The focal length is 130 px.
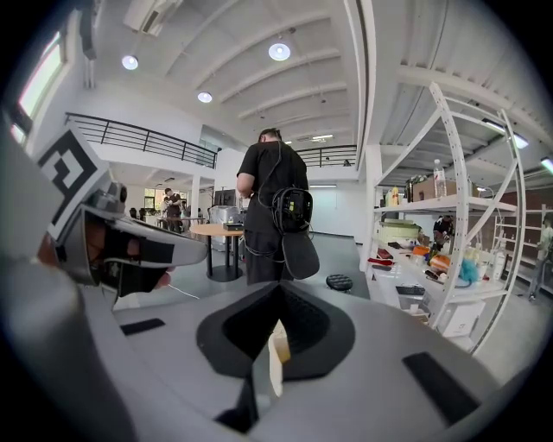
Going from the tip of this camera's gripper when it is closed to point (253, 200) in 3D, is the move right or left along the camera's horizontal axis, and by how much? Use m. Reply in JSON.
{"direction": "left", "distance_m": 0.166}

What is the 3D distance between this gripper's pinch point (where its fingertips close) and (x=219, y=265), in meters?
2.433

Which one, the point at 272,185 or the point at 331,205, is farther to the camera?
the point at 331,205

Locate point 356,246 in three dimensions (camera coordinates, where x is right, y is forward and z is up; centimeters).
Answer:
(235.0, 367.8, -84.9)

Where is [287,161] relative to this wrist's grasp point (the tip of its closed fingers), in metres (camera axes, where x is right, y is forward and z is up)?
(0.055, 0.720, 0.430)

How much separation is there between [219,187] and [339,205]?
16.396 feet

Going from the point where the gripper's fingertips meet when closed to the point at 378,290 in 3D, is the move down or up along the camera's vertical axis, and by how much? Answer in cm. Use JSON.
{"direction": "down", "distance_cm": 103.9}

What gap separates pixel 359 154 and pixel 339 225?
3.056 meters

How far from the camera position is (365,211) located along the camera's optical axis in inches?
180.49

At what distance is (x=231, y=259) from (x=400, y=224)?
2.743 meters

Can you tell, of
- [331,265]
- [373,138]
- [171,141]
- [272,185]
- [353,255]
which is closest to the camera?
[272,185]

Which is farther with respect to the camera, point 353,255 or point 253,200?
point 353,255

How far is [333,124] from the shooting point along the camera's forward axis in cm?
521.3

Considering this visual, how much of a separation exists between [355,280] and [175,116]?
732.9 cm

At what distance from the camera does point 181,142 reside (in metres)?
3.972

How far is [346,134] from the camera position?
5.624 meters

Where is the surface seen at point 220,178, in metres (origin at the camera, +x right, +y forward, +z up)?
(-2.454, 5.059, 1.689)

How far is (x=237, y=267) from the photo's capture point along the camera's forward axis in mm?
1807

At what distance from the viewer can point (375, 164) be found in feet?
6.025

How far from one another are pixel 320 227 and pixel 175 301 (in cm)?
528.9

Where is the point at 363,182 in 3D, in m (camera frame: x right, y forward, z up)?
(3.268, 4.572, 1.429)

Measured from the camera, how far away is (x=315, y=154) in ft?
15.487

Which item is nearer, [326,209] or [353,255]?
[353,255]

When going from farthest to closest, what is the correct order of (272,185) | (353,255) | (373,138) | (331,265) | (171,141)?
(171,141), (353,255), (331,265), (373,138), (272,185)

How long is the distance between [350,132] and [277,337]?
25.223 feet

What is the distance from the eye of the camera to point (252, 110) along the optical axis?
468.5 cm

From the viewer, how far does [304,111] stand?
4.626 m
